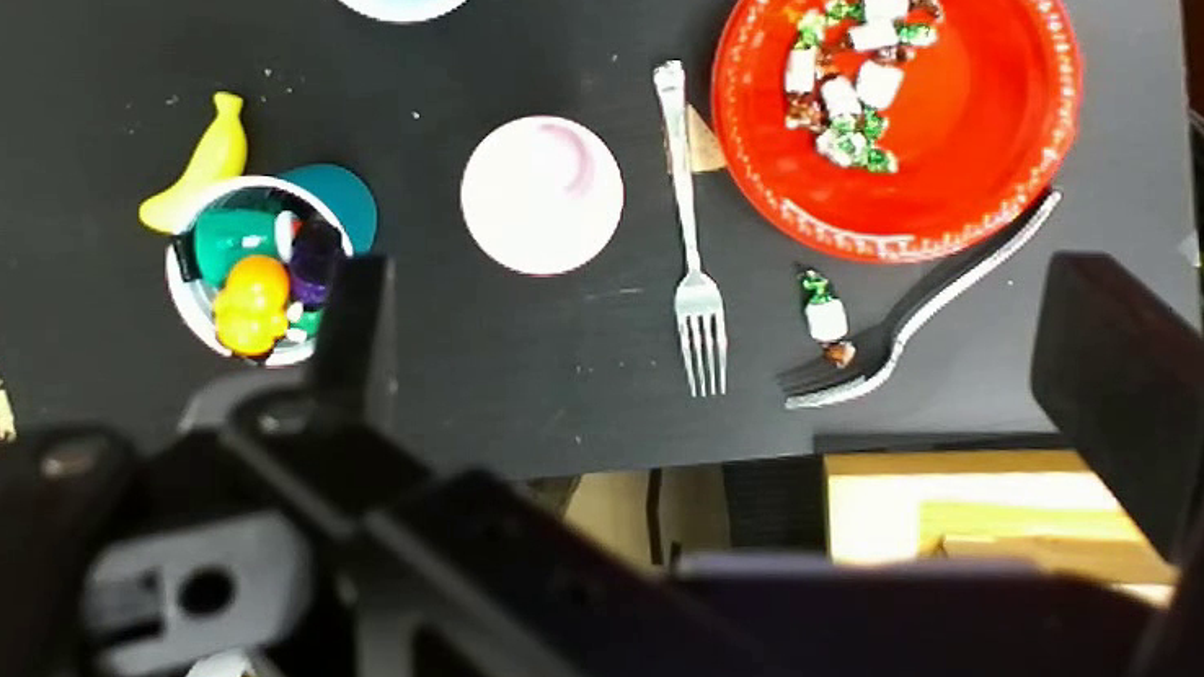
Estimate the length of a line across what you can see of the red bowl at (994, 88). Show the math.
Real size ≈ 17.6 cm
Opposite edges: (722, 149), (1068, 25)
Size in pixels = √((1068 - 722)² + (149 - 25)²) = 368 px
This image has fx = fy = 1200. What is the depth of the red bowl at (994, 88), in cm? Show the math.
Distance = focal length · real size / size in pixels = 1200 · 17.6 / 368 = 57.4 cm
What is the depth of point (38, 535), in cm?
9.7
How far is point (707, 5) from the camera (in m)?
0.654
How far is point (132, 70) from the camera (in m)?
0.709
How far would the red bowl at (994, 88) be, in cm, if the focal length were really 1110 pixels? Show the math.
Distance = focal length · real size / size in pixels = 1110 · 17.6 / 368 = 53.1 cm
